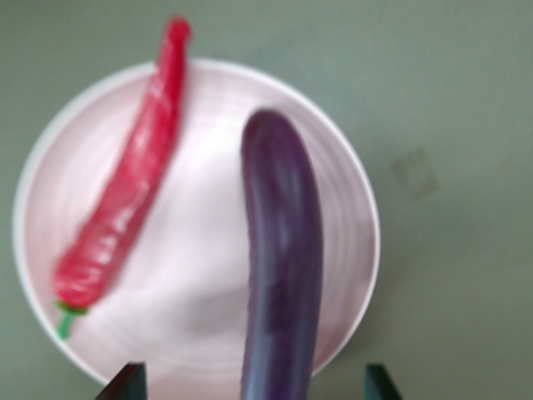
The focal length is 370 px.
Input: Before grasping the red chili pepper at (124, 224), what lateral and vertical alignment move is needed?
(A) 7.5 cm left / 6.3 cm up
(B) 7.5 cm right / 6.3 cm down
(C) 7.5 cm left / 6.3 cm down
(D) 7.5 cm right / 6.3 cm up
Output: A
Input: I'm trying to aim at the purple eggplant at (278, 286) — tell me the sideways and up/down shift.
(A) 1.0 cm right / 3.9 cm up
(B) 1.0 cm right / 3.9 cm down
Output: A
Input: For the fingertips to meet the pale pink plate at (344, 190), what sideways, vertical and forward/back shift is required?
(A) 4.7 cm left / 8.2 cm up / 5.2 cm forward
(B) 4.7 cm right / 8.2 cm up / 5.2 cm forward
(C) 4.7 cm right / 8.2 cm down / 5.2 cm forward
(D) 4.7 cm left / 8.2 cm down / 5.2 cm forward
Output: B
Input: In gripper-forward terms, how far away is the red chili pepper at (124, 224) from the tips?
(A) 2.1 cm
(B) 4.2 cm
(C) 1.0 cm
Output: B
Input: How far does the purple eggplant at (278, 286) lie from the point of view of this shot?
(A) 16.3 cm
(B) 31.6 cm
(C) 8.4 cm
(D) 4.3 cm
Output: A
